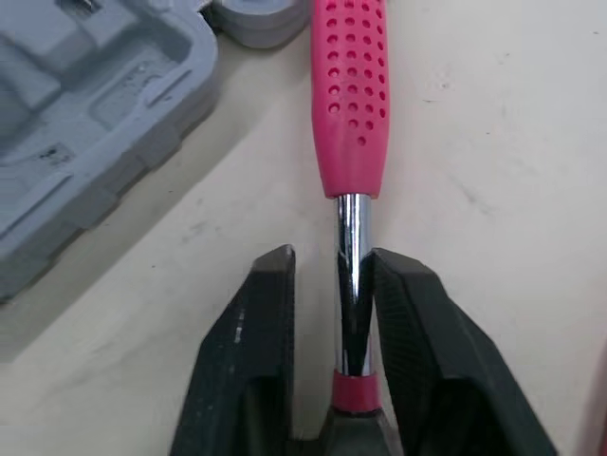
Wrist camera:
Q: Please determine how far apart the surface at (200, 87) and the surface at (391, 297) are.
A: 7.4 centimetres.
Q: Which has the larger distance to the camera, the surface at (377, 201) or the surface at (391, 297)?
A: The surface at (377, 201).
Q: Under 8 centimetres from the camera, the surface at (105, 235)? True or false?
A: False.
